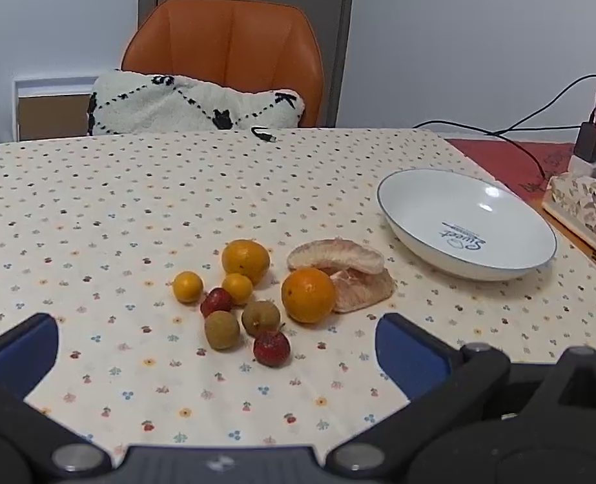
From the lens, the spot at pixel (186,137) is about 25.6 inches away.
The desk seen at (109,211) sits 18.0 inches from the camera.
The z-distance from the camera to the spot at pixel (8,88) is 59.4 inches.
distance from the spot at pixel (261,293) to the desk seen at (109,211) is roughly 7.4 inches
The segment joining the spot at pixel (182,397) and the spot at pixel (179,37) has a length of 37.8 inches.
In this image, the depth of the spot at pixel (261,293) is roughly 15.4 inches.
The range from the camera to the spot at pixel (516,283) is 17.8 inches.
